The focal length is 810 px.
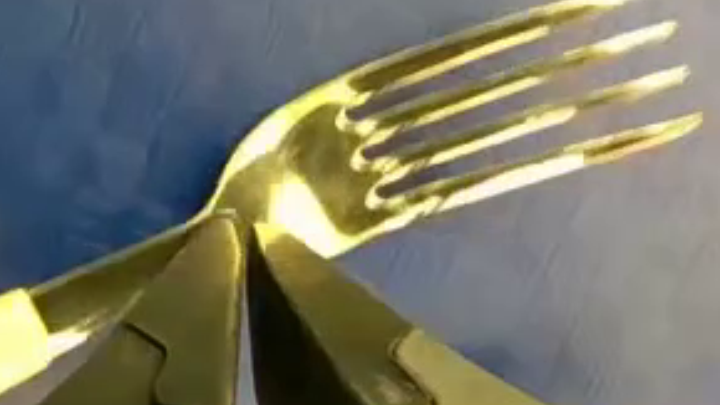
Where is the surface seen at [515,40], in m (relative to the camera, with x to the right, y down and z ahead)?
(0.024, -0.026, 0.137)

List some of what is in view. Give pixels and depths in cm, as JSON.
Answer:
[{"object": "fork", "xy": [314, 160], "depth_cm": 12.8}]

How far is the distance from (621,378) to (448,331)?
37 millimetres

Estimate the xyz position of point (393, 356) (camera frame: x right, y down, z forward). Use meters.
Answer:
(0.002, 0.013, 0.073)

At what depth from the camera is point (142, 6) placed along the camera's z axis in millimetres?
118

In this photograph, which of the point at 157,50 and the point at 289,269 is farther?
the point at 157,50

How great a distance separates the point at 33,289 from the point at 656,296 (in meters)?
0.11

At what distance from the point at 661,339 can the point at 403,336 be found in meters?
0.10

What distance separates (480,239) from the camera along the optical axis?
148 millimetres

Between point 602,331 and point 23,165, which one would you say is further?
point 602,331

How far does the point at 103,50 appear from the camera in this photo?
11.8 centimetres

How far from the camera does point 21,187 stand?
0.389 ft

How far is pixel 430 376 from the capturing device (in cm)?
7.0

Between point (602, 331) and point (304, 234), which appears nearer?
point (304, 234)

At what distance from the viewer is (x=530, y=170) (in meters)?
0.15

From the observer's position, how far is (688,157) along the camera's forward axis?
0.518 feet

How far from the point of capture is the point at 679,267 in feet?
0.54

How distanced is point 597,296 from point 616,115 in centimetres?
3.4
